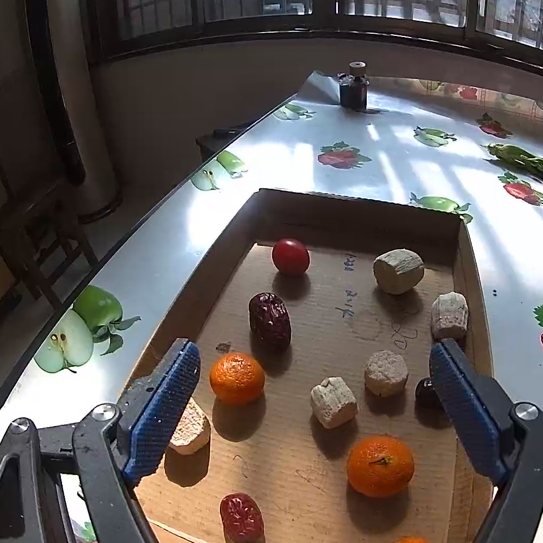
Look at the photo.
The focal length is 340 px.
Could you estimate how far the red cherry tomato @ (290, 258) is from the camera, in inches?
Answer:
About 10.6 inches.
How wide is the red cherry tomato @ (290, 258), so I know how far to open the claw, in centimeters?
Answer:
About 3.0 centimeters.
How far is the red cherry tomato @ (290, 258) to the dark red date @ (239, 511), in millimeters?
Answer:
About 189 millimeters.
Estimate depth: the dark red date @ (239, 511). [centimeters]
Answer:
About 13.0 centimeters.
